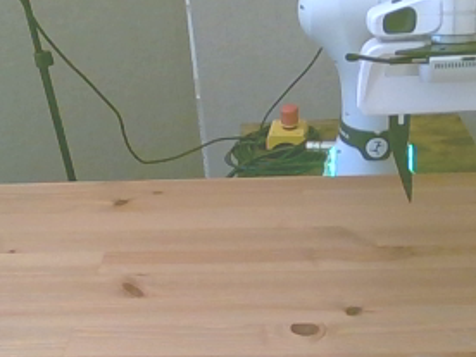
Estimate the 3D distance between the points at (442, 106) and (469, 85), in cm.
3.3
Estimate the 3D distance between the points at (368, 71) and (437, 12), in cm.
8.5
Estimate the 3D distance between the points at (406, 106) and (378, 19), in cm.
9.2
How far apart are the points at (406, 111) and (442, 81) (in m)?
0.045
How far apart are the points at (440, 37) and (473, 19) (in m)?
0.032
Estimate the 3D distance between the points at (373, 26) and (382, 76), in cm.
5.3
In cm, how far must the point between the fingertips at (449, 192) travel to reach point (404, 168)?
6.2
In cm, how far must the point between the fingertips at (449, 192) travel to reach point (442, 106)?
10.4
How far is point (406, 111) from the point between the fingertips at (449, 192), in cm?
11.1
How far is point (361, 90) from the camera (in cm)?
68.4
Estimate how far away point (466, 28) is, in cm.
63.1
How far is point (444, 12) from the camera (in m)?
0.629
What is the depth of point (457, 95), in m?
0.683
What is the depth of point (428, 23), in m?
0.637
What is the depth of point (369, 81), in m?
0.680
